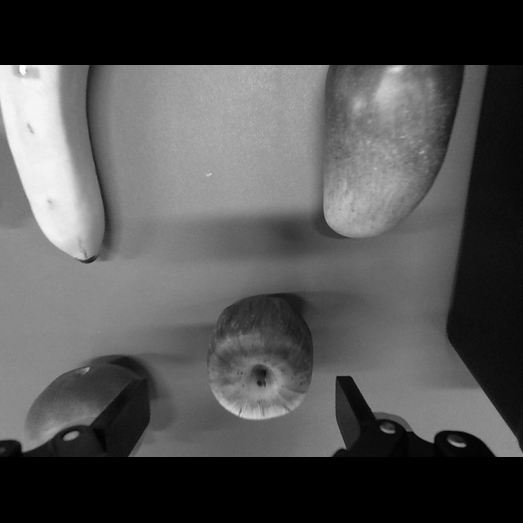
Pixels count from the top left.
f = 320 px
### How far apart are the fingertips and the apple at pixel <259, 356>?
1.7 cm

